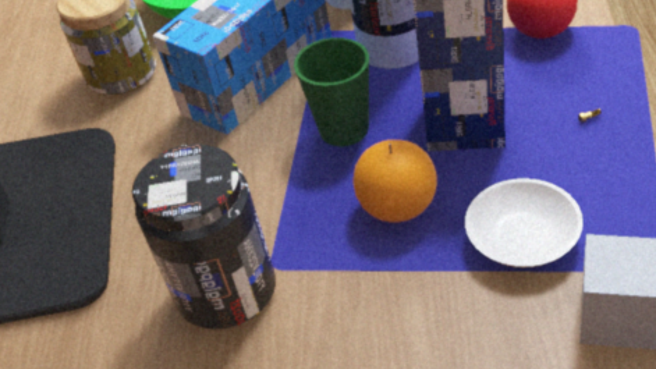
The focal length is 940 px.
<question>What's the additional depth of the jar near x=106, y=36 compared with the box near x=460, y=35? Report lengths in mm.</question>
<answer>~166 mm.</answer>
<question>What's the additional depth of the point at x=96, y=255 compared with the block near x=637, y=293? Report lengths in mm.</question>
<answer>~181 mm.</answer>
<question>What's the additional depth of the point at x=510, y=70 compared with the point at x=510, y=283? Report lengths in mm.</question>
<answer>~184 mm.</answer>
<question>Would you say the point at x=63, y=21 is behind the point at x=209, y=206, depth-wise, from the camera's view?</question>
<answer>Yep.</answer>
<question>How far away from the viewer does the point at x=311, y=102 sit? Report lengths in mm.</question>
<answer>~859 mm.</answer>
